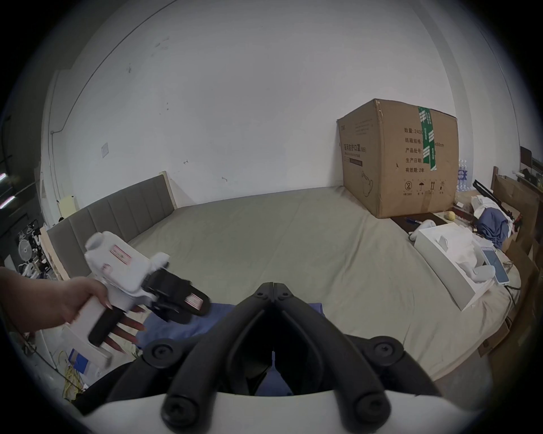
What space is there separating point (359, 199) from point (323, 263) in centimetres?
57.8

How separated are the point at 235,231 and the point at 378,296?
589 mm

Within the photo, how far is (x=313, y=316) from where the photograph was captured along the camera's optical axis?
0.066 m

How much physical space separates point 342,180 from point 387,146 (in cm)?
67.0

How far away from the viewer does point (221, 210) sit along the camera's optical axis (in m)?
1.017

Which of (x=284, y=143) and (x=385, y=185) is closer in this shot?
(x=385, y=185)

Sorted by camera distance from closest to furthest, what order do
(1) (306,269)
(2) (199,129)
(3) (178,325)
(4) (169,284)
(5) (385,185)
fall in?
(4) (169,284) → (3) (178,325) → (1) (306,269) → (5) (385,185) → (2) (199,129)

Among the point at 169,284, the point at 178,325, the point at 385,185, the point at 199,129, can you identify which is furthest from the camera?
the point at 199,129

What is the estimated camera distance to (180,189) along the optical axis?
133.1 centimetres

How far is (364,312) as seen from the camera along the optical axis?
255mm

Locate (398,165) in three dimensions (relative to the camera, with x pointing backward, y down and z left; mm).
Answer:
(-489, -208, -508)

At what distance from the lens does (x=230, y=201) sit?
119.2cm

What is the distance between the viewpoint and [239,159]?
117.0cm

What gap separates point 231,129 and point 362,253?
116.6cm

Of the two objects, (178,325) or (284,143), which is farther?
(284,143)

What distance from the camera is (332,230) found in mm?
573

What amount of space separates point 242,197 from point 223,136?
0.508m

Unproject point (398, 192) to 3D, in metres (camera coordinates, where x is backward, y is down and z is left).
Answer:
(-0.534, -0.104, -0.537)

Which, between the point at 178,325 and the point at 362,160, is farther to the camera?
the point at 362,160

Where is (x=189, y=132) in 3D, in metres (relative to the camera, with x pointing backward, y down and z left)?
(-1.111, -0.703, 0.680)

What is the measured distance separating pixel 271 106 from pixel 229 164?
0.551 meters

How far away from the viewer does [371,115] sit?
0.479m

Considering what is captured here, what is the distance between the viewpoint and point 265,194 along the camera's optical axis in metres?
1.195
